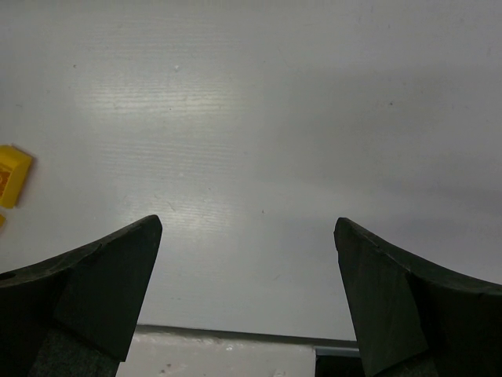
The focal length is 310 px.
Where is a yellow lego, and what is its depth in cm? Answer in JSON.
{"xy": [12, 174], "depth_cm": 31.5}
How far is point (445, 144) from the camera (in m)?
0.295
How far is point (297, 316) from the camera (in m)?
0.332
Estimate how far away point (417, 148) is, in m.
0.297
